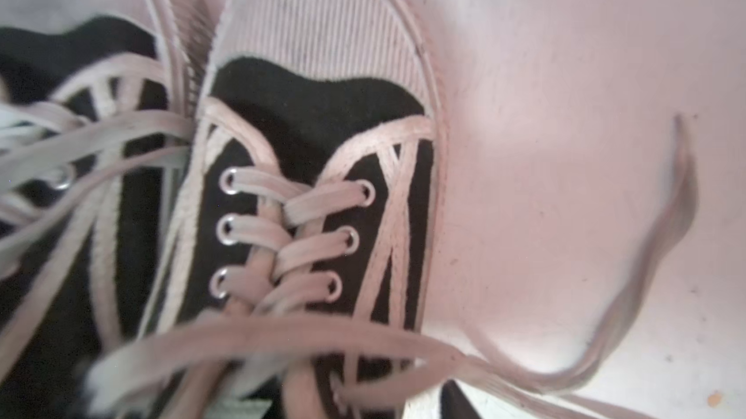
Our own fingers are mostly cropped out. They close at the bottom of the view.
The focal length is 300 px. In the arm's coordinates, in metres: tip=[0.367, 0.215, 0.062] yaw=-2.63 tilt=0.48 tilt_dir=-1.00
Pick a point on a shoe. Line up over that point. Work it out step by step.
Shoe: at (73, 106)
Spot straight below the gripper: (376, 398)
Error right in the picture ≈ -0.101 m
Error up in the picture ≈ 0.088 m
Picture right, in the arm's axes = (cos(yaw), sin(yaw)) = (cos(-2.63), sin(-2.63)) = (-0.872, -0.490)
Picture up, in the arm's axes = (-sin(yaw), cos(yaw)) = (0.490, -0.872)
Move = error right × picture right + error up × picture up = -0.101 × (-0.872, -0.490) + 0.088 × (0.490, -0.872) = (0.131, -0.027) m
Goal = tip + move = (0.367, 0.215) + (0.131, -0.027) = (0.498, 0.188) m
Length of the move = √(0.131² + (-0.027)²) = 0.134 m
Lined up before the move (within 0.02 m)? 0.134 ≥ 0.02, so no
